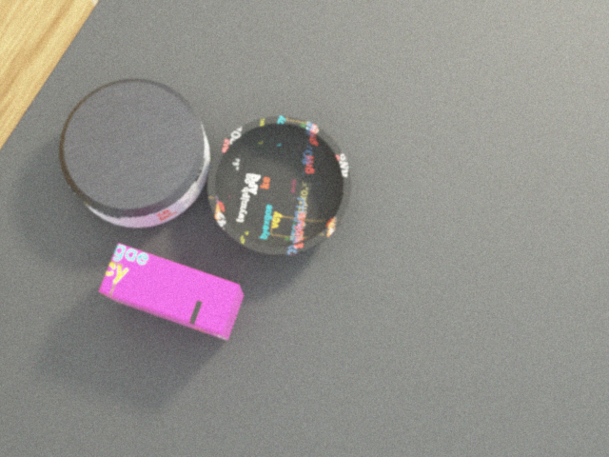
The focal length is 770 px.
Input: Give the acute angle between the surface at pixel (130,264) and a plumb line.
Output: 90 deg
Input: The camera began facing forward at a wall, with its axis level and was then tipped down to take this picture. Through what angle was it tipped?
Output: 77 deg
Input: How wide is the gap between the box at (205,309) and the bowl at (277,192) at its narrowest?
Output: 0.023 m
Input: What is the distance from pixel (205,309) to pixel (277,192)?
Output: 0.093 m
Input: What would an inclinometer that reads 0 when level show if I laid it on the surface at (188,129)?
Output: 0 deg
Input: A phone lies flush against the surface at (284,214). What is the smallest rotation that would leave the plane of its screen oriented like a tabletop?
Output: 0 deg
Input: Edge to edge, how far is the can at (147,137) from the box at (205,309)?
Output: 0.018 m
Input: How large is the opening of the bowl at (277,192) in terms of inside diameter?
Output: 0.075 m
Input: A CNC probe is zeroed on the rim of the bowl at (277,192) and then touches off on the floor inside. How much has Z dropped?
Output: 0.021 m
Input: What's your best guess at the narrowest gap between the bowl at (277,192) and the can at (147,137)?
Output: 0.004 m
